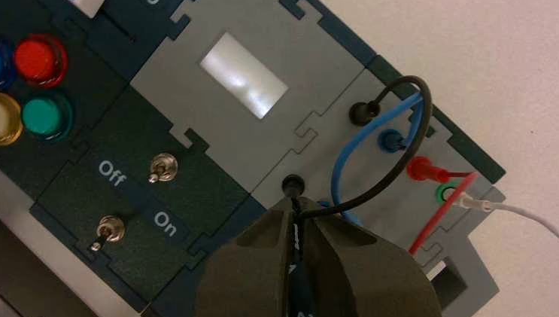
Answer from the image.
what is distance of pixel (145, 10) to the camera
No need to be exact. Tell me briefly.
Approximately 187 millimetres.
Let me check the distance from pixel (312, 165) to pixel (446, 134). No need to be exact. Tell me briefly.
roughly 78 millimetres
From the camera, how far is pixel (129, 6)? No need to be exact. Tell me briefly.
187 millimetres.
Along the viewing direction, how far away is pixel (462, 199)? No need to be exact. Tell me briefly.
Somewhere near 165 millimetres.
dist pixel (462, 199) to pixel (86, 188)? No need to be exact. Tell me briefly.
Estimated: 220 millimetres.
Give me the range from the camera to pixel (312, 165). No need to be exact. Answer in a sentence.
Its depth is about 189 millimetres.
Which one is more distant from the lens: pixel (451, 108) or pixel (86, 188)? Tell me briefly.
Looks like pixel (451, 108).
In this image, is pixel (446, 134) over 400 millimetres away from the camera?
no
